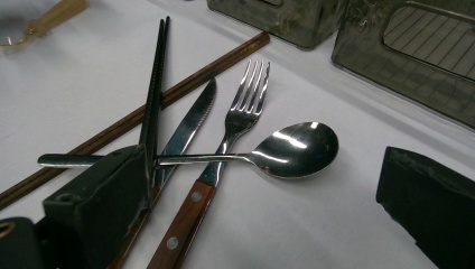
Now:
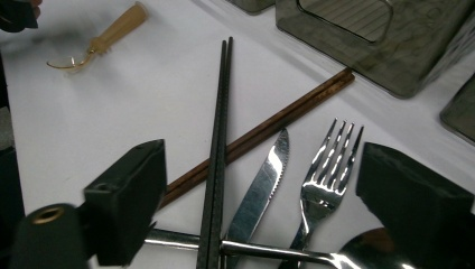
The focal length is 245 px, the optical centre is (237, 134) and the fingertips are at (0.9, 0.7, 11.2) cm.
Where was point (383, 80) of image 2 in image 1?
[291, 37]
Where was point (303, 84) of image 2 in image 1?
[229, 47]
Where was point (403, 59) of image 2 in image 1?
[300, 17]
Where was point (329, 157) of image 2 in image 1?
[249, 92]
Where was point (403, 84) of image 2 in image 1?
[304, 37]
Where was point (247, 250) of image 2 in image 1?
[178, 159]
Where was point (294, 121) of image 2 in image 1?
[221, 72]
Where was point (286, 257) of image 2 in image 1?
[211, 160]
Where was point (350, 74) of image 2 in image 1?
[266, 35]
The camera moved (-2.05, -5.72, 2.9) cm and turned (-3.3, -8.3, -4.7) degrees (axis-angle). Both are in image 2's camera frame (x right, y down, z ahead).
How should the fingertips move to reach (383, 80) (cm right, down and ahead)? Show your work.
Match in image 1: (291, 37)
Lens distortion: small
Corrected for the turn = (291, 37) rotated by (3.3, 8.3, 4.7) degrees = (341, 22)
Disparity in y = 22 - 80 = -58 px
Pixels from centre = 22 - 134 = -112 px
Depth = (focal length * move down - pixels from centre * move ahead) / disparity = (245 * (-5.72) - (-112) * 2.9) / (-58) = (-1401.4 - (-324.8)) / (-58) = -1076.6 / (-58) = 18.6 cm
Right of the camera ≈ 11.3 cm
Down from the camera ≈ -4.2 cm
Offset = (right, down, depth) - fingertips = (11.3, -4.2, 18.6) - (0.9, 0.7, 11.2) = (10.4, -4.9, 7.4) cm
Between the fingers? no
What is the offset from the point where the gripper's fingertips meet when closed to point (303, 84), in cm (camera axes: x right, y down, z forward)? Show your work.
Match in image 1: (229, 47)
Lens distortion: small
Corrected for the turn = (229, 47) rotated by (3.3, 8.3, 4.7) degrees = (273, 31)
Disparity in y = 31 - 84 = -53 px
Pixels from centre = 31 - 134 = -103 px
Depth = (focal length * move down - pixels from centre * move ahead) / disparity = (245 * (-5.72) - (-103) * 2.9) / (-53) = (-1401.4 - (-298.7)) / (-53) = -1102.7 / (-53) = 20.8 cm
Right of the camera = (x - centre x) * depth / focal length = (303 - 237) * 20.8 / 245 = 5.6 cm
Down from the camera = (y - centre y) * depth / focal length = (84 - 134) * 20.8 / 245 = -4.2 cm
Offset = (right, down, depth) - fingertips = (5.6, -4.2, 20.8) - (0.9, 0.7, 11.2) = (4.7, -4.9, 9.6) cm
Between the fingers? no
